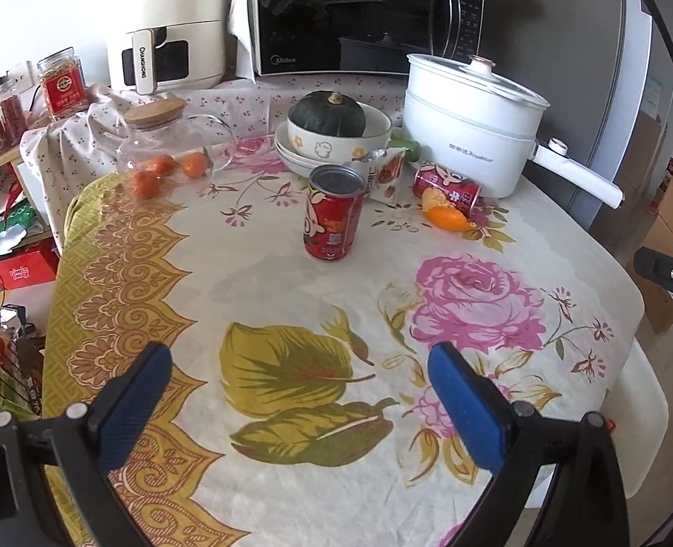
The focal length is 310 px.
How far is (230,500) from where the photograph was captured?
0.504ft

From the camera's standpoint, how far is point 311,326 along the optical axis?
258mm

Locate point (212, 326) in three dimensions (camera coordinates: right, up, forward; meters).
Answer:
(-0.106, -0.047, 0.245)

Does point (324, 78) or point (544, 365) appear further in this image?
point (324, 78)

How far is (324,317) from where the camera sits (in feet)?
0.873

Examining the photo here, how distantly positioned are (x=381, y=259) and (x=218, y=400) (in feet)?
0.689

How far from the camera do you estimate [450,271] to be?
12.46 inches

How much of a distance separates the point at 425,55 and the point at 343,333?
46.4 centimetres

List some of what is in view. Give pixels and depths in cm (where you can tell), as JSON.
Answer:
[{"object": "white trash bin", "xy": [645, 423]}, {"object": "upright red can", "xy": [333, 213], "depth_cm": 26.1}, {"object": "air fryer", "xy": [165, 45], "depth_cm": 34.5}, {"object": "dark squash", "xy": [327, 113], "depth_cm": 35.0}, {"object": "crumpled wrapper", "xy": [384, 180], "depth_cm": 37.3}, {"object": "microwave", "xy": [357, 21], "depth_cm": 37.8}]

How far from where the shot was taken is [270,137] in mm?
487

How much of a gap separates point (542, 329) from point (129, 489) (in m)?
0.397

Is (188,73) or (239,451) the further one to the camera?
(188,73)

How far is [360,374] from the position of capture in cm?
23.3

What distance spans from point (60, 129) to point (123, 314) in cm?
42.7

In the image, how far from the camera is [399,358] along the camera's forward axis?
0.245 metres

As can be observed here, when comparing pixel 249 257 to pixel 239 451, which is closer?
pixel 239 451

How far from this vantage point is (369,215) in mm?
369

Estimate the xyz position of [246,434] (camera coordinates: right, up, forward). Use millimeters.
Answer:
(-60, -115, 189)
